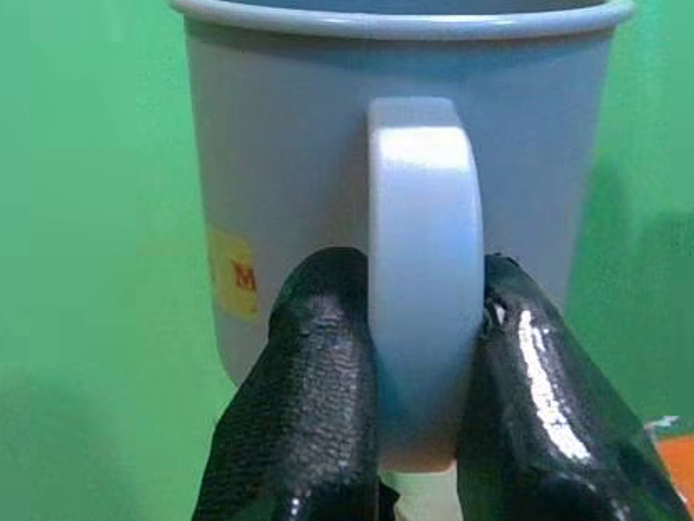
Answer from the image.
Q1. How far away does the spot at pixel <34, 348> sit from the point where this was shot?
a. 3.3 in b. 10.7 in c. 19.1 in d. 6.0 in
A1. b

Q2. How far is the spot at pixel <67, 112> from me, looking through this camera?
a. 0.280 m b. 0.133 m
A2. a

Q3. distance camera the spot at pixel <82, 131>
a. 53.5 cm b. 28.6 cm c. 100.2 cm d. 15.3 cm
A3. b

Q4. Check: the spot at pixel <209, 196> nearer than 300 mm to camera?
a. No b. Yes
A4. b

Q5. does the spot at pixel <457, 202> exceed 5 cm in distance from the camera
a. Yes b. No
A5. a

